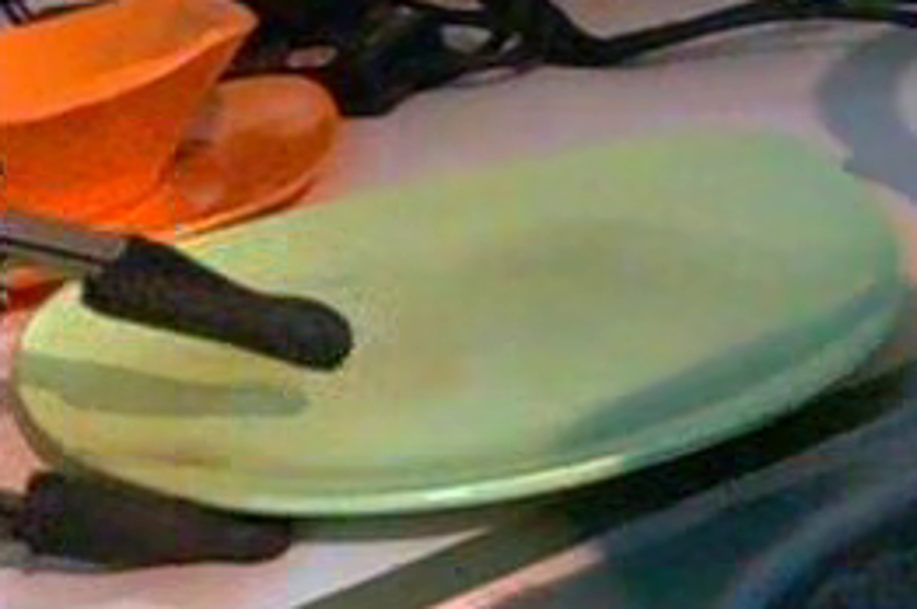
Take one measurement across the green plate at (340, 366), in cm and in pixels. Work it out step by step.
Real size ≈ 21.7 cm
Endpoints: (36, 428), (897, 253)
Size in the image = √((897 − 36)² + (428 − 253)²) = 879 px
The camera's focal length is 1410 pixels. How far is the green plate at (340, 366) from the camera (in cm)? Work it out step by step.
Distance from the camera = focal length × real size ÷ size in the image = 1410 × 21.7 ÷ 879 = 34.8 cm
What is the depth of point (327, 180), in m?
0.531
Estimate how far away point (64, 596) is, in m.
0.306
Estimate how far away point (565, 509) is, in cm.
29.1
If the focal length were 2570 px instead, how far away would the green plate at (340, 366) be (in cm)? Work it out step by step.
Distance from the camera = focal length × real size ÷ size in the image = 2570 × 21.7 ÷ 879 = 63.4 cm
